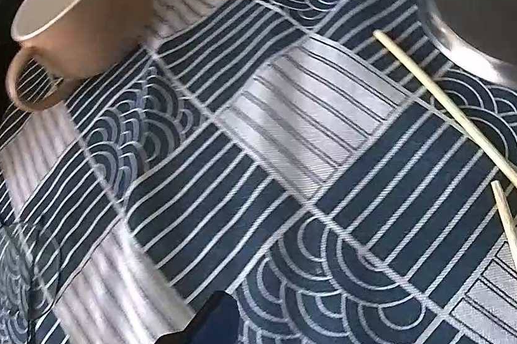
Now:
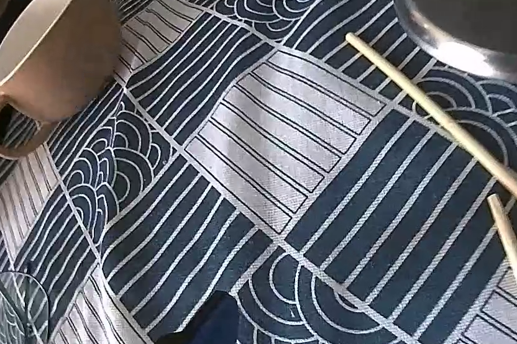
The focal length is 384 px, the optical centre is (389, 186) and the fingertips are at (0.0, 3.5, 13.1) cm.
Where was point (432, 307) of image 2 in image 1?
[441, 270]
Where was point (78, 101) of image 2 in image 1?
[103, 62]
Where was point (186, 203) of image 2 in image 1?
[218, 166]
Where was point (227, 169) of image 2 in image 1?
[260, 138]
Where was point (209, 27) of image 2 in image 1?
[242, 7]
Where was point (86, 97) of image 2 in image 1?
[110, 59]
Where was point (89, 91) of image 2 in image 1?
[113, 54]
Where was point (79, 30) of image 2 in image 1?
out of view
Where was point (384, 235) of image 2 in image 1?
[403, 206]
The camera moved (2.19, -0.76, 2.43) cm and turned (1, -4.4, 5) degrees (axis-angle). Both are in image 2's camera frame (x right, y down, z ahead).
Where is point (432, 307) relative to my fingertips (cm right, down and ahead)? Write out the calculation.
In image 1: (441, 270)
Lens distortion: small
With the camera's turn undone = (441, 270) rotated by (-1, 4.4, -5) degrees = (479, 272)
Parallax in x = 479 - 432 = 47 px
Pixels from centre = 479 - 389 = 90 px
Depth = (focal length * move right - pixels from centre * move ahead) / parallax = (384 * 2.19 - 90 * 2.43) / 47 = (840.96 - 218.7) / 47 = 622.26 / 47 = 13.2 cm
Right of the camera = (x - centre x) * depth / focal length = (432 - 389) * 13.2 / 384 = 1.5 cm
Down from the camera = (y - centre y) * depth / focal length = (307 - 186) * 13.2 / 384 = 4.2 cm
From the fingertips = (right, down, depth) - fingertips = (1.5, 4.2, 13.2) - (0.0, 3.5, 13.1) = (1.5, 0.7, 0.1) cm
Would the fingertips close on that exact spot? yes
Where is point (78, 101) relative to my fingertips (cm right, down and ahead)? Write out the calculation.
In image 1: (103, 62)
Lens distortion: too large to triangulate
Depth: about 17.9 cm
Right of the camera: about -19.7 cm
Down from the camera: about -5.4 cm
From the fingertips = (right, down, depth) - fingertips = (-19.7, -5.4, 17.9) - (0.0, 3.5, 13.1) = (-19.7, -8.9, 4.8) cm
Would the fingertips close on that exact spot? no
